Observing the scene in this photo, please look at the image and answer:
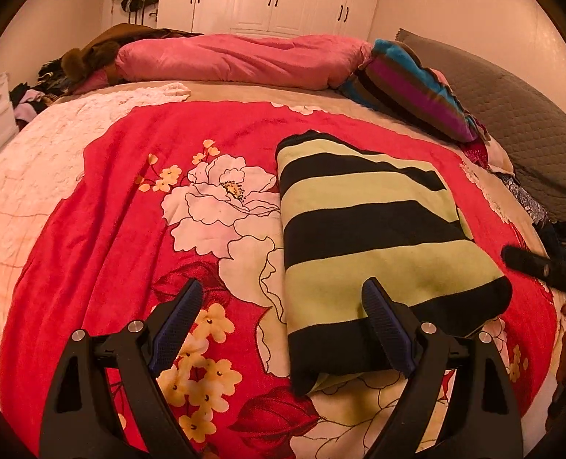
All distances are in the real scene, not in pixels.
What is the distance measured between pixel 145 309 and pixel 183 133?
0.25 m

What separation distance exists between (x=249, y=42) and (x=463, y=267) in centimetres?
83.1

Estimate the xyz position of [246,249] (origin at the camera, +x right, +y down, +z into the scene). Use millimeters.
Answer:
(-31, 17, 190)

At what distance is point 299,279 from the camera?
135mm

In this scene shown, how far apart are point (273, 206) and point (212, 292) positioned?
0.11 m

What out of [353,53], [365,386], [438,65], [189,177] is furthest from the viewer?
[438,65]

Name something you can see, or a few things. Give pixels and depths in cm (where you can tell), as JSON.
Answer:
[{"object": "pink pillow", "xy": [237, 60], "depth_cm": 52.7}, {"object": "folded garment", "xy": [373, 239], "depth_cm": 14.6}, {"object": "red floral blanket", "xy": [135, 217], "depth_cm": 18.4}, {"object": "striped multicoloured cushion", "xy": [420, 93], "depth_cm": 51.0}, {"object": "grey headboard", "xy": [518, 129]}]

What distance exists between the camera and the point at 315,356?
4.30 inches

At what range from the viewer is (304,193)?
180 mm

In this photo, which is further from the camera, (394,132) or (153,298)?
(394,132)

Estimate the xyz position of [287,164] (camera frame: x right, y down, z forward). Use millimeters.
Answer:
(4, -66, 221)

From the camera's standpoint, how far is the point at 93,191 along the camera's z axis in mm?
173

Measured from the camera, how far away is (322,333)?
11.7 centimetres

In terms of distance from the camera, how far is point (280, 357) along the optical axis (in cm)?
13.5

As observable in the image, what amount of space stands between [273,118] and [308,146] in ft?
0.57

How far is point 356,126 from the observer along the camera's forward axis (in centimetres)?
41.7

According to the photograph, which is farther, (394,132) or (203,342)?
(394,132)

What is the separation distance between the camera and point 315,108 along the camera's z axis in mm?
416
